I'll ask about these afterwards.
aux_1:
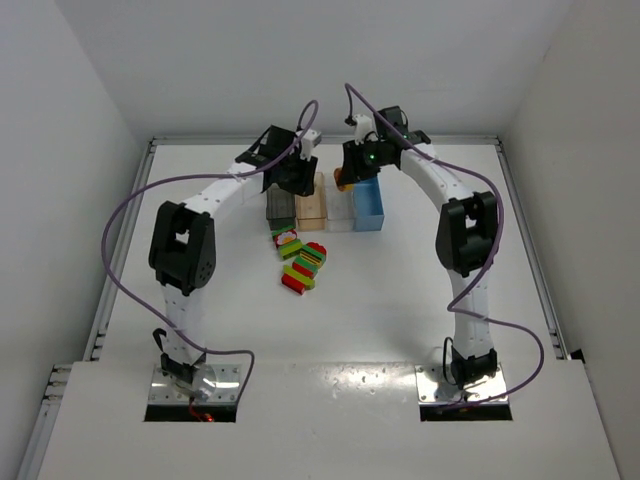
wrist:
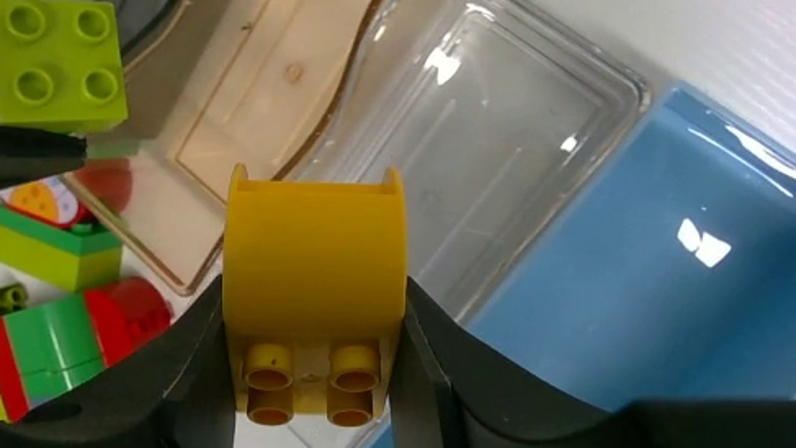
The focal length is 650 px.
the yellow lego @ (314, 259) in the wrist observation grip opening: 3.2 centimetres.
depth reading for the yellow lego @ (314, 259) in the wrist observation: 11.1 centimetres.
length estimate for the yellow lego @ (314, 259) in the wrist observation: 4.7 centimetres.
